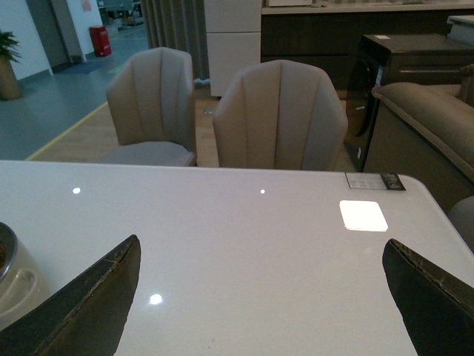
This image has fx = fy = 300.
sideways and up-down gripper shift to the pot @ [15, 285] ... Left 28.0 centimetres and down 21.9 centimetres.
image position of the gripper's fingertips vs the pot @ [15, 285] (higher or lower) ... Higher.
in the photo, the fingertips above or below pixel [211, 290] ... Above.
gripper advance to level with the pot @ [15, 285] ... 16.9 centimetres.
